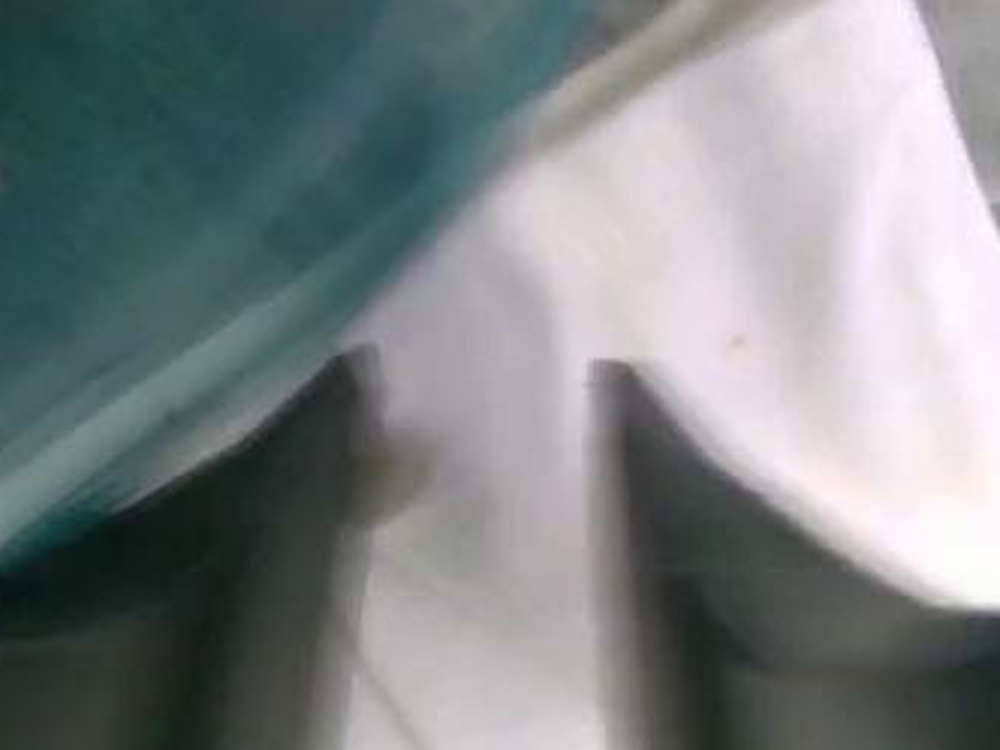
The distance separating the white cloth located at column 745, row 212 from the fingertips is 2.6 inches.
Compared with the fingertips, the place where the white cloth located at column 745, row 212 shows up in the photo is higher.
